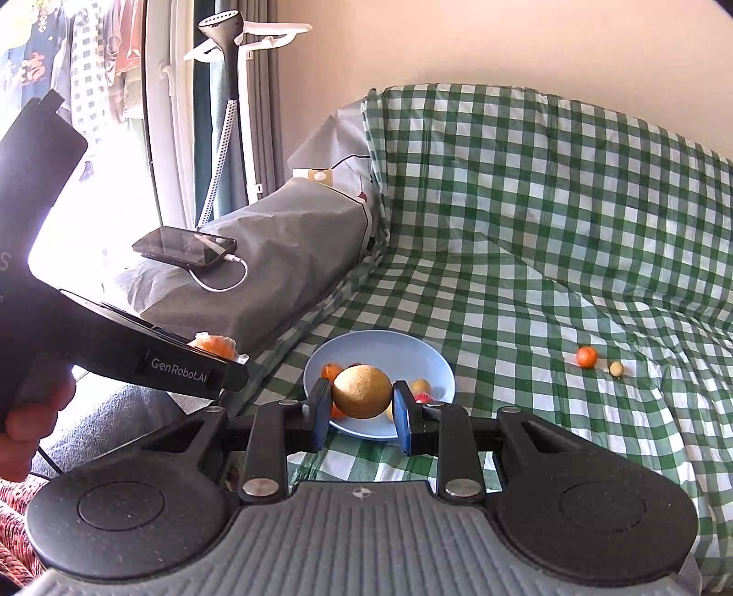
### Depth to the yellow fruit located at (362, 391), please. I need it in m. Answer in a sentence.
The yellow fruit located at (362, 391) has a depth from the camera of 0.132 meters.

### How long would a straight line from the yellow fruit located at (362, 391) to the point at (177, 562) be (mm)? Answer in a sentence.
The direct distance between the yellow fruit located at (362, 391) and the point at (177, 562) works out to 102 millimeters.

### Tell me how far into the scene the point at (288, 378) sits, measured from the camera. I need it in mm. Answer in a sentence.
The distance from the camera to the point at (288, 378) is 458 millimeters.

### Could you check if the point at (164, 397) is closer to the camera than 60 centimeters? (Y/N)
Y.

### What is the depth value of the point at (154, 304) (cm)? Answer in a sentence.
Relative to the camera, the point at (154, 304) sits at a depth of 34.4 centimeters.

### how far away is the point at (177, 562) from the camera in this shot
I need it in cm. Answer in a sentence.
From the viewpoint of this photo, the point at (177, 562) is 3.4 centimeters away.

